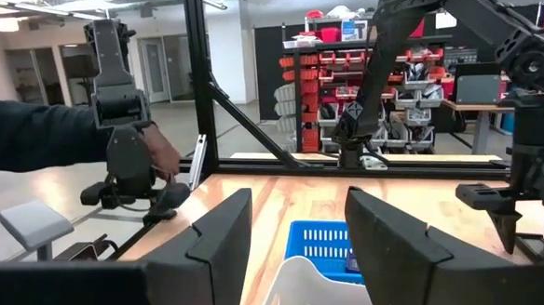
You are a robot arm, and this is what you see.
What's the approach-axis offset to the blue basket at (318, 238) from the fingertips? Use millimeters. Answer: Close to 248 mm.
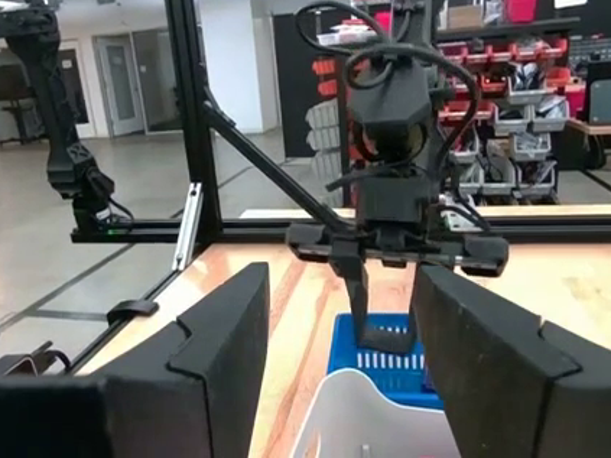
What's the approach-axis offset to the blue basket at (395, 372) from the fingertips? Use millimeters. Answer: Close to 233 mm.
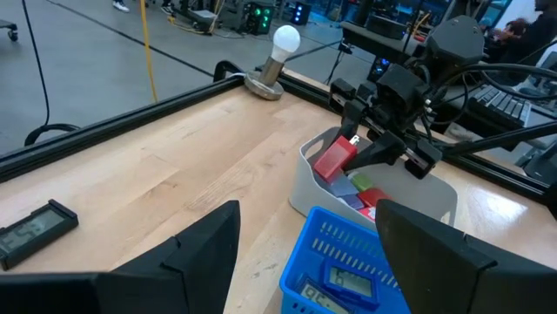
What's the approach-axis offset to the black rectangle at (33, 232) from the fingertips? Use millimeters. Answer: Close to 115 mm.
